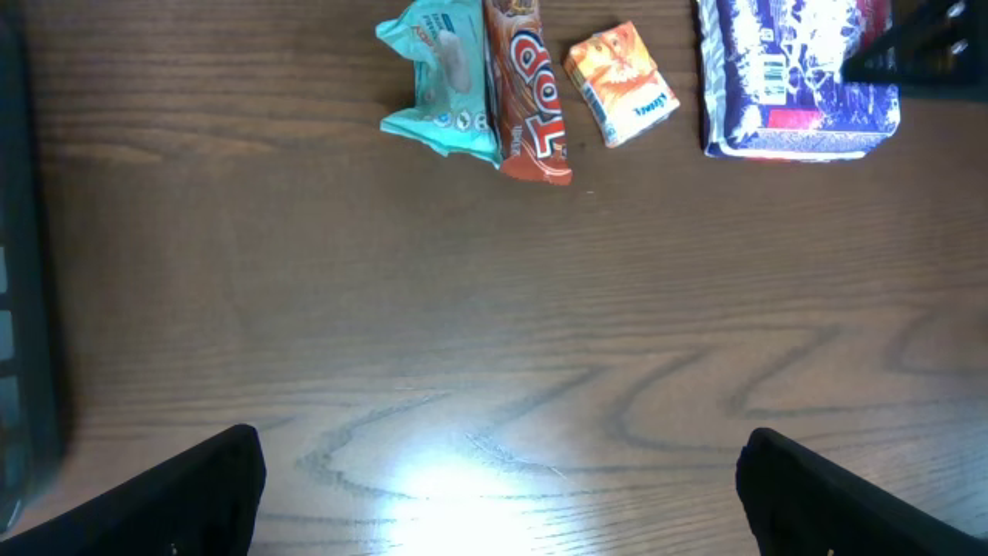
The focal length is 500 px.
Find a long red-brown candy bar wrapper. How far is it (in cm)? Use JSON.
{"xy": [527, 107], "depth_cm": 32.8}
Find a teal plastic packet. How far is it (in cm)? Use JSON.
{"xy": [434, 36], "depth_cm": 31.9}
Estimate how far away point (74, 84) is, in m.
0.327
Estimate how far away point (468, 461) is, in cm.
35.0
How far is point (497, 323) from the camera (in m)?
0.356
